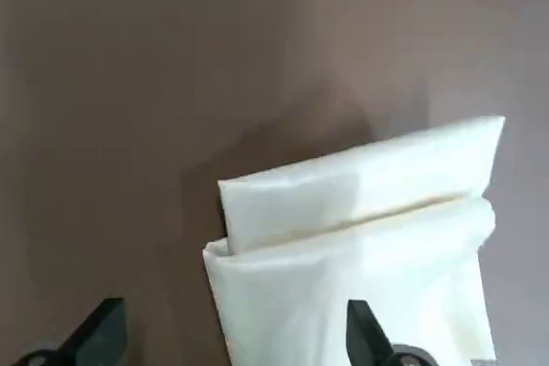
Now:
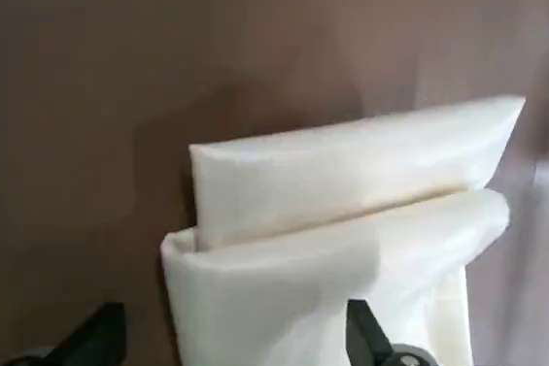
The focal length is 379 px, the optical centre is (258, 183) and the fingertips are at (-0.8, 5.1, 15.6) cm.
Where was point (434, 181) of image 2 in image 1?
[425, 193]
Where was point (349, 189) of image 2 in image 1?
[348, 204]
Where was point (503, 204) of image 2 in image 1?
[489, 210]
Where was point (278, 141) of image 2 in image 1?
[286, 171]
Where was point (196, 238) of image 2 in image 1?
[228, 245]
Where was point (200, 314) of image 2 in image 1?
[232, 299]
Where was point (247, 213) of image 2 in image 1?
[262, 226]
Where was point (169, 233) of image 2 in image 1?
[209, 242]
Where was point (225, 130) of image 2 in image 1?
[253, 163]
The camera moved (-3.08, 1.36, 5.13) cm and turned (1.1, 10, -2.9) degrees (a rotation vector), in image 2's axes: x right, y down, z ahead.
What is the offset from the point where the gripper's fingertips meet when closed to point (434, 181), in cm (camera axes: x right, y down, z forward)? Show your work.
Match in image 1: (425, 193)
Lens distortion: small
With the camera's turn undone = (425, 193) rotated by (-1.1, -10, 2.9) degrees = (350, 206)
Shift in x = 350 - 434 = -84 px
Pixels from centre = 350 - 258 = 92 px
Depth = (focal length × move right - pixels from centre × move ahead) / shift = (379 × (-3.08) - 92 × 5.13) / (-84) = (-1167.32 - 471.96) / (-84) = -1639.28 / (-84) = 19.5 cm
Right of the camera = (x - centre x) × depth / focal length = (434 - 258) × 19.5 / 379 = 9.1 cm
Down from the camera = (y - centre y) × depth / focal length = (181 - 183) × 19.5 / 379 = -0.1 cm
From the fingertips = (right, down, depth) - fingertips = (9.1, -0.1, 19.5) - (-0.8, 5.1, 15.6) = (9.9, -5.2, 3.9) cm
Would closing now pinch that exact spot? no
